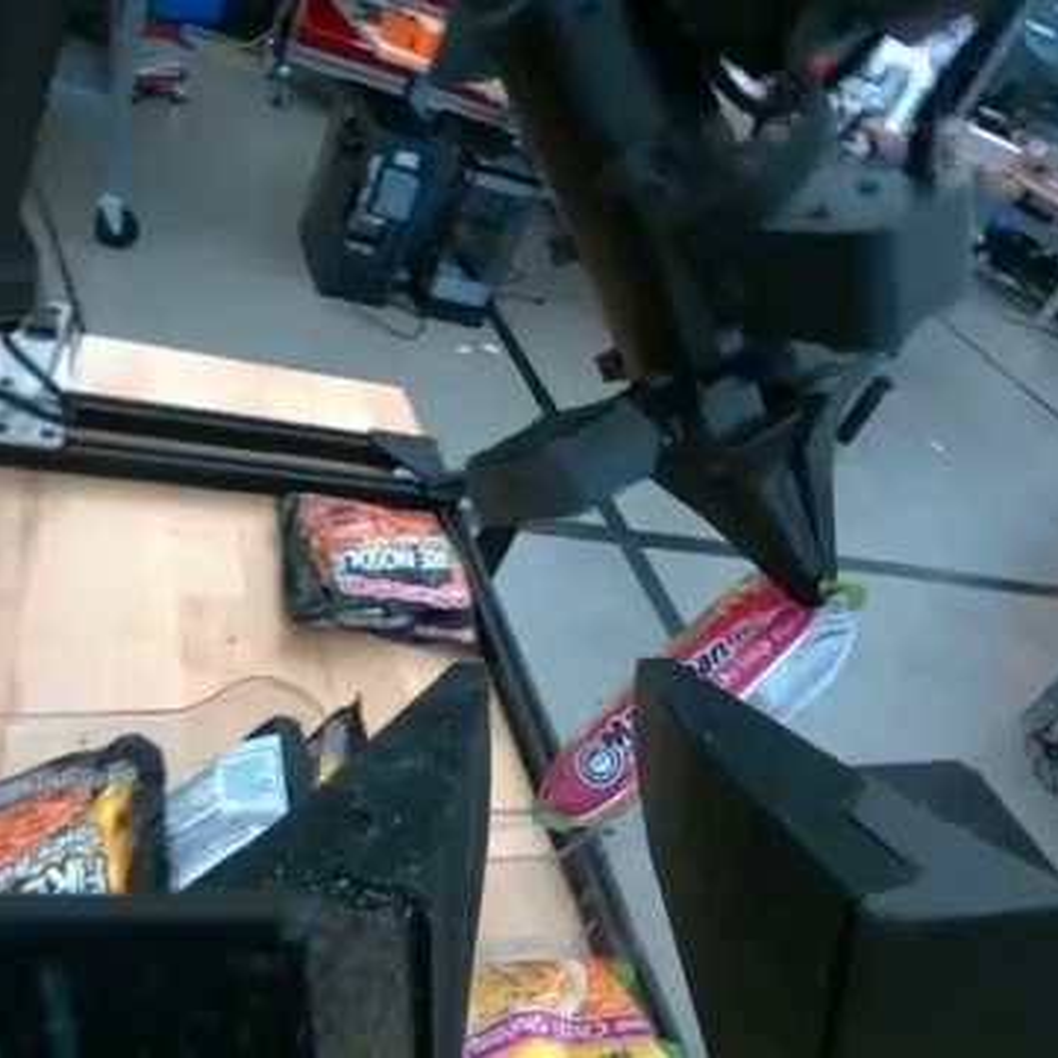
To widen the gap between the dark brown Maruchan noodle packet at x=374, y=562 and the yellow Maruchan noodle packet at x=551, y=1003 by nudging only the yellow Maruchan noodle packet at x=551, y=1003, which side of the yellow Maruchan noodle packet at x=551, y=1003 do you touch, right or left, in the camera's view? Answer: left
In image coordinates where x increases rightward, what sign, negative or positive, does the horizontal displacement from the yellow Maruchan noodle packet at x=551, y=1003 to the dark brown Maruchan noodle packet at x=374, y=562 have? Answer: negative
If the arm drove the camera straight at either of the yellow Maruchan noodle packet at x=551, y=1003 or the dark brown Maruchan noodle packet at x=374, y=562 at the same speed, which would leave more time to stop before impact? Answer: the dark brown Maruchan noodle packet
